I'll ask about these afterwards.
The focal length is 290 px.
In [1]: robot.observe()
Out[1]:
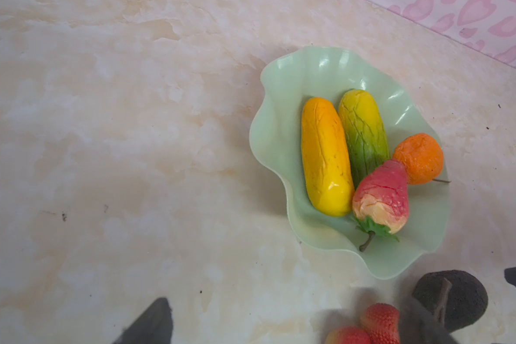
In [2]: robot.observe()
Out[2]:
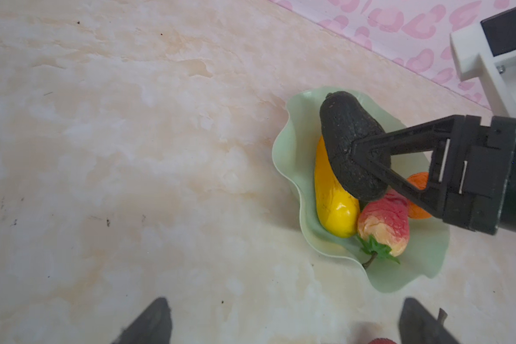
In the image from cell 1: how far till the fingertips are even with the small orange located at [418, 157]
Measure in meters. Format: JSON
{"answer_m": 0.20}
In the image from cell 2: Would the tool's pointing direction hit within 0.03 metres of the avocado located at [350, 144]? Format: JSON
{"answer": false}
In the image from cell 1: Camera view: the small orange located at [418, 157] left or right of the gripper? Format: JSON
{"answer": "right"}
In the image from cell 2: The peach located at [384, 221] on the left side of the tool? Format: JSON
{"answer": false}
